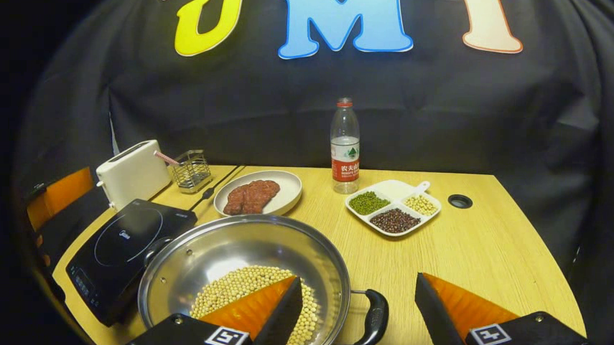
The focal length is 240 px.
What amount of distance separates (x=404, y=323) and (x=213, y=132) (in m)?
0.76

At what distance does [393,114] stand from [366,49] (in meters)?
0.20

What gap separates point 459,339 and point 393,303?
0.687 ft

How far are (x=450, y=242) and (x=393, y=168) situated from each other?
30.4cm

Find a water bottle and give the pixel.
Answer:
[345,146]

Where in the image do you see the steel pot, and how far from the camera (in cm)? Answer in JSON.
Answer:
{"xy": [240, 262], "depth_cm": 31.5}

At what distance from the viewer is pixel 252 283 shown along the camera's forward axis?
0.28 meters

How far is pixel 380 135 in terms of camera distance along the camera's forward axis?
0.55 metres

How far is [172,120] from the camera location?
0.75 metres

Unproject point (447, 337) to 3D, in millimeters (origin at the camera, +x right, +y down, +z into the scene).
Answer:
(57, 83, 61)

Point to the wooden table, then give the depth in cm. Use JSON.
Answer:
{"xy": [504, 260], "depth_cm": 22.9}

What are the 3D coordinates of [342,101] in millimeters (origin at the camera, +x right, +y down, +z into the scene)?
(68, -167, 450)

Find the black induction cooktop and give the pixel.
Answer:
(124, 248)

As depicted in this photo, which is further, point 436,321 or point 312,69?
point 312,69

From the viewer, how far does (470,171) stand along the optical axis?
49.4cm

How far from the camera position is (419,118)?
49.6 cm

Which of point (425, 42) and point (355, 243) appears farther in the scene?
point (425, 42)

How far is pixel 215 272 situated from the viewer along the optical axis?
297 mm

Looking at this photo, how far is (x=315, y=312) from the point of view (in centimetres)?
22.0

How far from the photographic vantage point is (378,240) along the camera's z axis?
1.136ft

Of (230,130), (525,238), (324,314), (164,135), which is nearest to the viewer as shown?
(324,314)

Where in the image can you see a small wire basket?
(192,171)

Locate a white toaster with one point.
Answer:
(131, 173)
